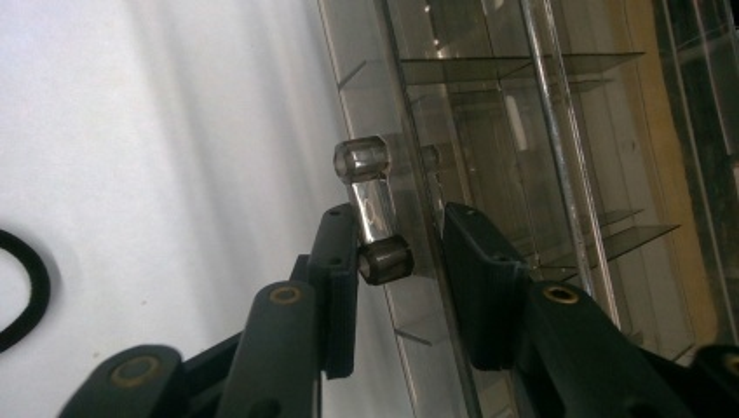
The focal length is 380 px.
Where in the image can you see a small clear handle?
[373,223]

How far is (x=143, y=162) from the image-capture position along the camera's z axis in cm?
14.6

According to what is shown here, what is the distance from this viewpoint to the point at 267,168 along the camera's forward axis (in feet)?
0.551

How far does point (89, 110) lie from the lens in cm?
13.9

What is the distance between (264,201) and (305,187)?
0.020 meters

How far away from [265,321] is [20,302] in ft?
0.395

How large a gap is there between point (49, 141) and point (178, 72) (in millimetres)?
52

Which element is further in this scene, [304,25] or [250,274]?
[304,25]

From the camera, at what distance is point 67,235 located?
13.3 centimetres

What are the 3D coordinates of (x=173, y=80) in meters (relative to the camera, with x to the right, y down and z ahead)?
(-0.080, -0.052, 0.153)

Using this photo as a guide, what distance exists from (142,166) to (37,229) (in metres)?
0.039

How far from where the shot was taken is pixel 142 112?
5.80 inches

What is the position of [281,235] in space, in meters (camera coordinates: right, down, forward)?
(-0.039, 0.012, 0.168)

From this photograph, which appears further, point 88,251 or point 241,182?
point 241,182

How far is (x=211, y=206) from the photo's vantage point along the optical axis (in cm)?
15.6

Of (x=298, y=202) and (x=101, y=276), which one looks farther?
(x=298, y=202)

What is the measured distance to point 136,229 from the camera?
14.3 cm

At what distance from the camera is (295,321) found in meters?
0.060
